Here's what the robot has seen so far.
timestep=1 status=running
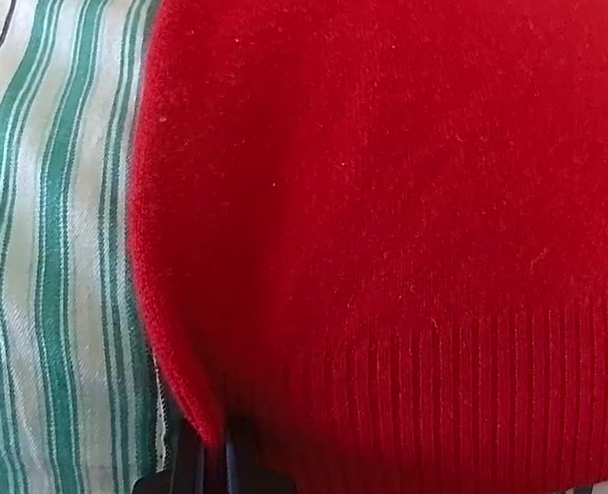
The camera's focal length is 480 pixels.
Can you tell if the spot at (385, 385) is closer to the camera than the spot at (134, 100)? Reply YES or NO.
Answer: YES.
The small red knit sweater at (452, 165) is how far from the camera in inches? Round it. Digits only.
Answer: 5
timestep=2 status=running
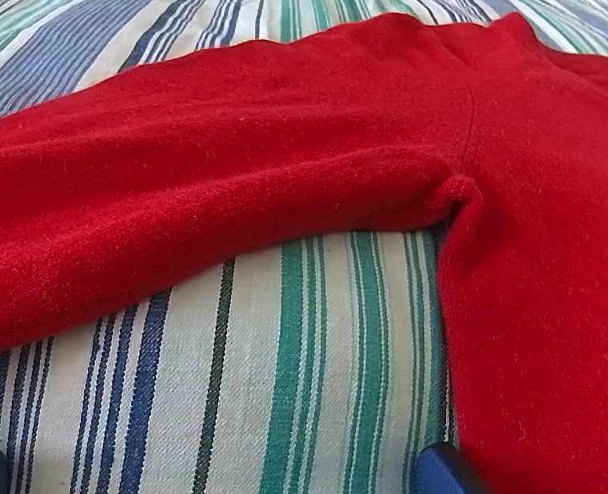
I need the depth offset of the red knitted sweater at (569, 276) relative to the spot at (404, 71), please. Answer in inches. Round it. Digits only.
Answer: -3
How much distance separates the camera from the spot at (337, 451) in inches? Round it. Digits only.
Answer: 3
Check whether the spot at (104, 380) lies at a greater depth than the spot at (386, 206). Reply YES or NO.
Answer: NO.
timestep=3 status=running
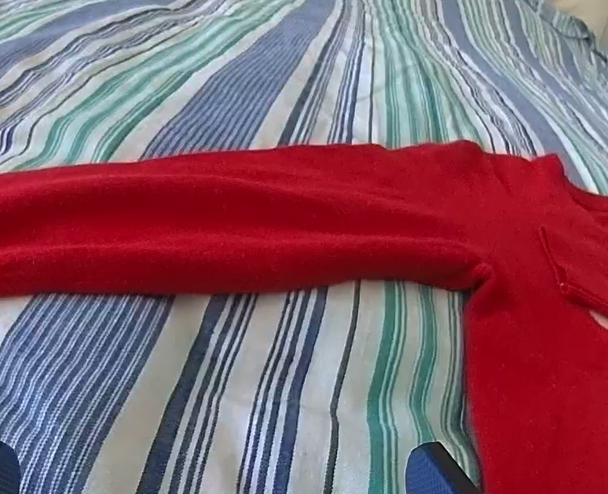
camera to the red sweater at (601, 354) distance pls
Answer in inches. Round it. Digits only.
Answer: 9
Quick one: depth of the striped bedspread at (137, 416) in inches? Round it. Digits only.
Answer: 5
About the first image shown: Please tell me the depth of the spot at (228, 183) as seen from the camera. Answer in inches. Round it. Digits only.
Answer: 4
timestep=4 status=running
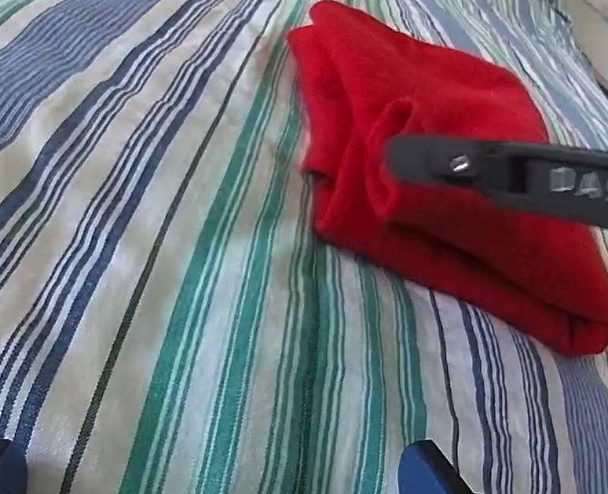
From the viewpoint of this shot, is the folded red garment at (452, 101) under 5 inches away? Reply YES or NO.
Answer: NO.
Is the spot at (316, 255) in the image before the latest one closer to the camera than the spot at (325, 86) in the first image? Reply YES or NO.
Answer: NO.
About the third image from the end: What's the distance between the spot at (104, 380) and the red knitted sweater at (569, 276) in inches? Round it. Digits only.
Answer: 5
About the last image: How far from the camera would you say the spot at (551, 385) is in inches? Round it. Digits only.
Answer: 8
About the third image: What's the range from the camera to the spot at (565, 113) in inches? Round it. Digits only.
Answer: 28
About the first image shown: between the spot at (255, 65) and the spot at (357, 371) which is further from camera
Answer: spot at (255, 65)
